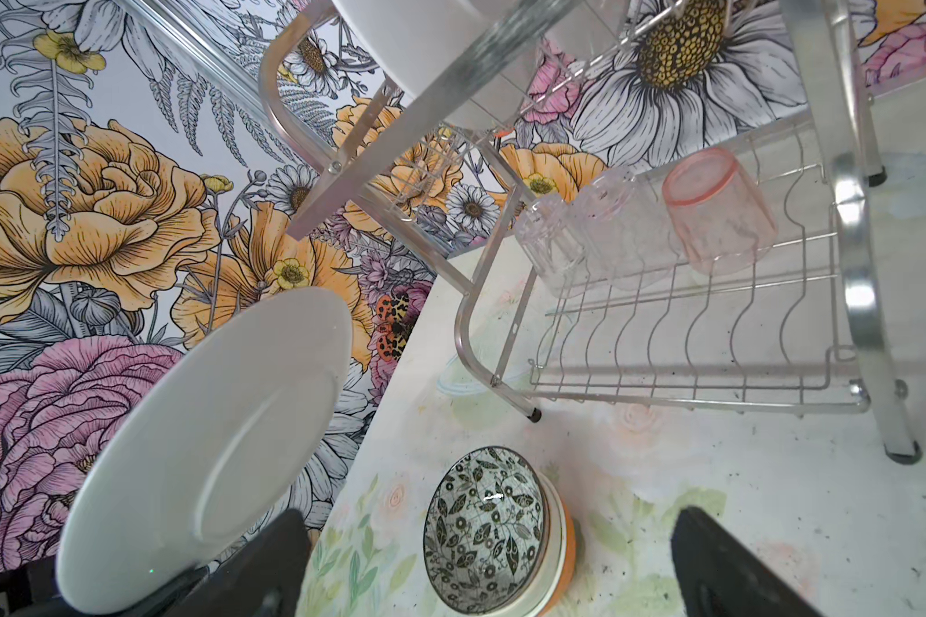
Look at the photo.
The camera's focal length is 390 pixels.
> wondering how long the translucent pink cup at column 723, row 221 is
Roughly 97mm
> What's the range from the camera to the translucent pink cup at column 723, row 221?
Roughly 302mm
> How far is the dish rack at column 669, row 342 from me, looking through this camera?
Roughly 400mm
